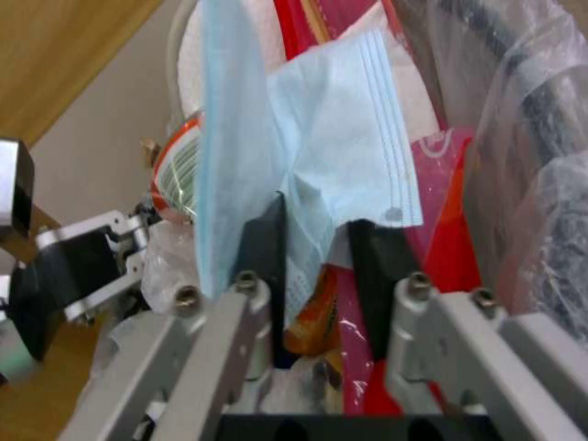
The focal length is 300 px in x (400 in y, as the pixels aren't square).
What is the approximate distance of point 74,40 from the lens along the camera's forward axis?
21.3cm

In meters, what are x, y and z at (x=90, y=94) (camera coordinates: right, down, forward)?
(-0.162, -0.075, 0.236)

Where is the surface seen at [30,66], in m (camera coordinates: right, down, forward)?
(-0.186, -0.081, 0.209)

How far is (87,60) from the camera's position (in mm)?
220

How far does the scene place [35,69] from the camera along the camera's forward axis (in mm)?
211

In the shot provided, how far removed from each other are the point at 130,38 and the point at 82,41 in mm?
32

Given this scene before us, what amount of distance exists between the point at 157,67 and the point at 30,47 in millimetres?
84

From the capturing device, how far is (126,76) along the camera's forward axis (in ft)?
0.813

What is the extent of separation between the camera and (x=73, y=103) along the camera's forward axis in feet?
0.757

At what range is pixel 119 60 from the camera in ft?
0.768

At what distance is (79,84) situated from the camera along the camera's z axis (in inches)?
8.83

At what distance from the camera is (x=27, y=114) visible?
22.0 centimetres

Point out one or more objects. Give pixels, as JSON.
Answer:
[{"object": "face mask", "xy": [331, 152]}]
